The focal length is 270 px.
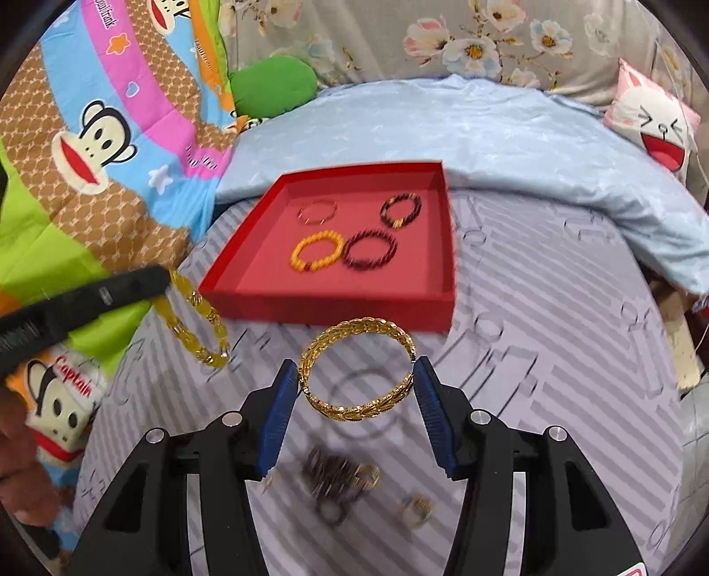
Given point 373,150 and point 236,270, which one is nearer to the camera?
point 236,270

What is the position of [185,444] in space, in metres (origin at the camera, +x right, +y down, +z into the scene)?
(-0.053, 0.045, 0.064)

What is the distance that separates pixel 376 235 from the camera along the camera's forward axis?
1.034 ft

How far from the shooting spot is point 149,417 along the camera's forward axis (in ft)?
0.70

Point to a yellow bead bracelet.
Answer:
(195, 328)

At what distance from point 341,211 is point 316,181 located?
2.68 inches

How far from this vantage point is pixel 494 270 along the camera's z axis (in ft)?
0.83

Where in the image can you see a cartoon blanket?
(89, 146)

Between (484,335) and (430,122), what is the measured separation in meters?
0.48

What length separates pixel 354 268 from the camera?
11.38 inches

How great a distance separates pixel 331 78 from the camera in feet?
2.78

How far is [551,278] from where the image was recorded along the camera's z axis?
231mm

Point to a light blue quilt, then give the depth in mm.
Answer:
(443, 129), 439 mm

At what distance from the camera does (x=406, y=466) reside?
0.535 feet

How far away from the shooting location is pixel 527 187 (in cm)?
30.9

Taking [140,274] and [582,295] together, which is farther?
[582,295]

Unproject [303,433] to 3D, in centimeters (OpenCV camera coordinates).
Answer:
(-4.0, 10.5, 19.1)

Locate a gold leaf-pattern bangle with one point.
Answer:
(357, 370)

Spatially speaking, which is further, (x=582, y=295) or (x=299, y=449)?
(x=582, y=295)

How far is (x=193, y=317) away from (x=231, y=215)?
0.726 feet

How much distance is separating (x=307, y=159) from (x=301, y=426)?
0.41 m

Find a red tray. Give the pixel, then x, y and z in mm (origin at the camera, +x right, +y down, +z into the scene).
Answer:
(337,306), at (-14, 6, 214)
